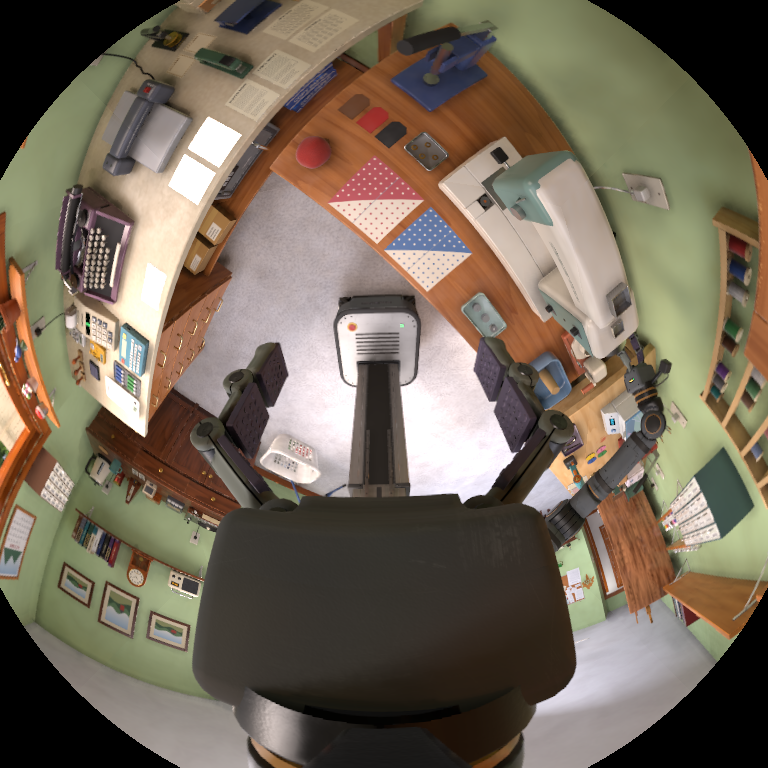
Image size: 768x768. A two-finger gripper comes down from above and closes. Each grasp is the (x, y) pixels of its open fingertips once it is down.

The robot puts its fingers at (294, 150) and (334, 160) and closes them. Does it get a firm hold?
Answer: Yes

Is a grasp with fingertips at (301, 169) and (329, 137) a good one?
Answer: Yes

